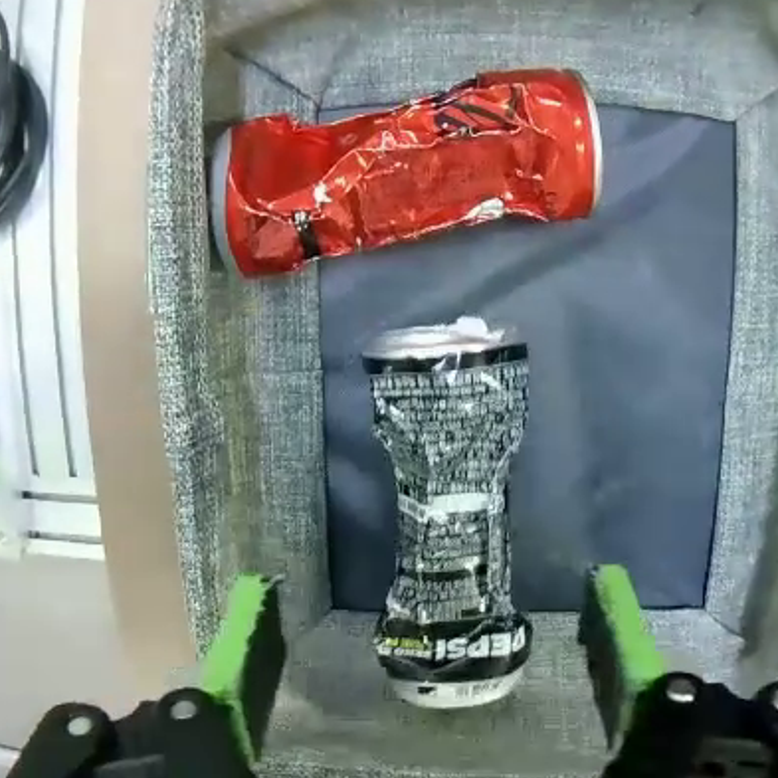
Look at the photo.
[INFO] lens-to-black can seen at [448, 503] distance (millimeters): 230
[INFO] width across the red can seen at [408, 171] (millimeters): 43
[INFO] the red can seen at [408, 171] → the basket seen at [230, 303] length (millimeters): 80
